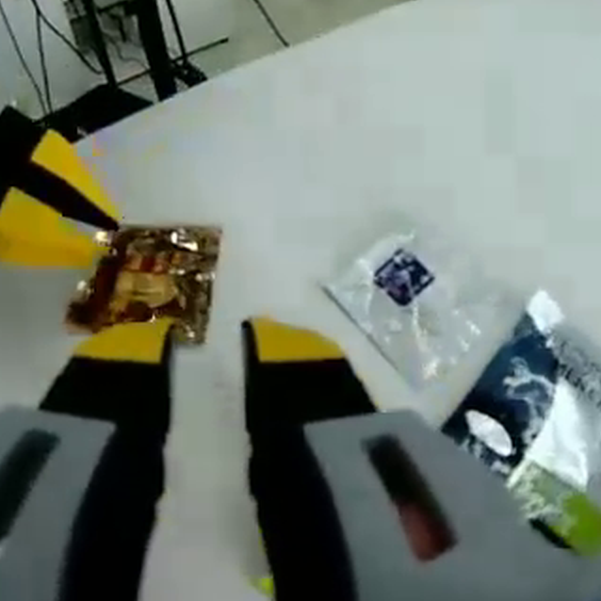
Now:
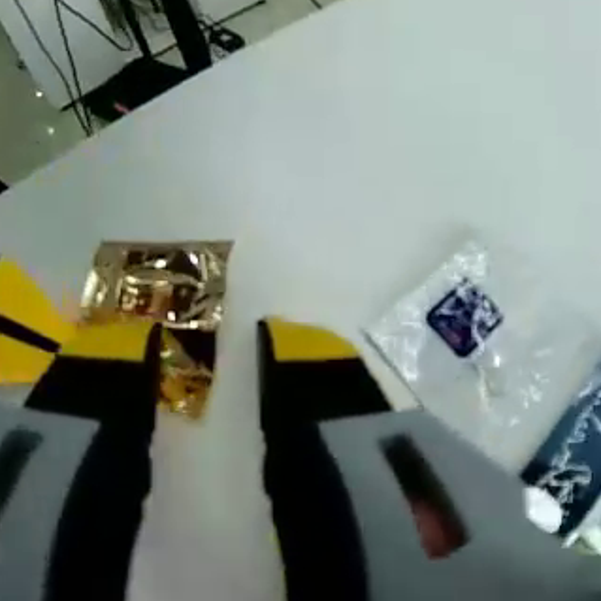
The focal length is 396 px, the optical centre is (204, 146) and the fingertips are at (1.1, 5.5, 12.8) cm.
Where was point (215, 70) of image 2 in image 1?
[202, 89]
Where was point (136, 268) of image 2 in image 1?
[140, 241]
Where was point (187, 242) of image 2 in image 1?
[183, 220]
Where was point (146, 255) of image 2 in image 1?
[142, 234]
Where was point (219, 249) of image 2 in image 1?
[209, 227]
